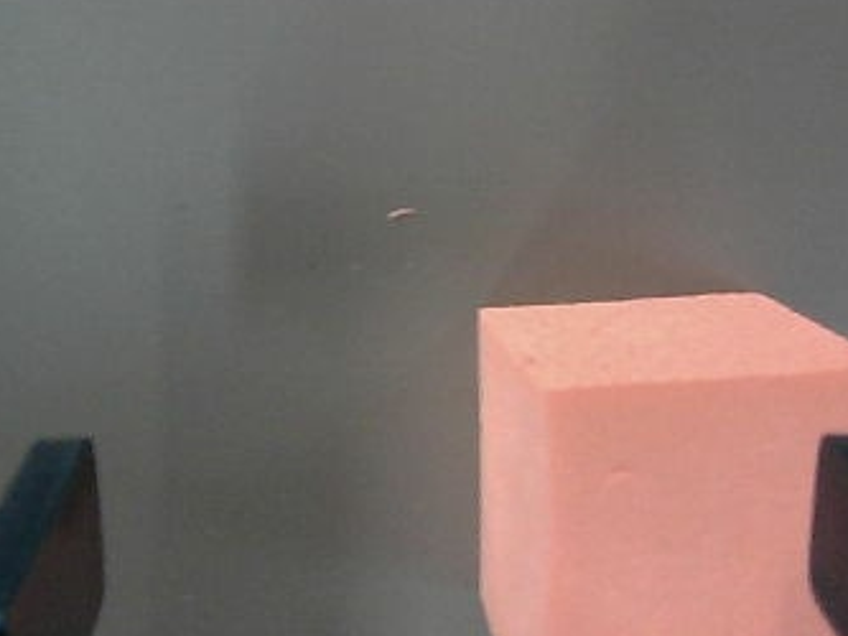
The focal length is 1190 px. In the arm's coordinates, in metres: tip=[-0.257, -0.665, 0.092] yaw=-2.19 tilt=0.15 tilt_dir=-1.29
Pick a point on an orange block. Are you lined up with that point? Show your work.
Orange block: at (655, 428)
Spot straight below the gripper: (392, 335)
Error right in the picture: about 0.036 m
Error up in the picture: about -0.002 m
Picture right, in the arm's axes = (cos(yaw), sin(yaw)) = (cos(-2.19), sin(-2.19)) = (-0.580, -0.814)
Picture up, in the arm's axes = (-sin(yaw), cos(yaw)) = (0.814, -0.580)
Move = error right * picture right + error up * picture up = 0.036 * (-0.580, -0.814) + (-0.002) * (0.814, -0.580) = (-0.023, -0.028) m
Goal = tip + move = (-0.257, -0.665) + (-0.023, -0.028) = (-0.280, -0.693) m
Distance to move = sqrt((-0.023)^2 + (-0.028)^2) = 0.036 m
Lined up (within 0.02 m)? 0.036 >= 0.02, so no
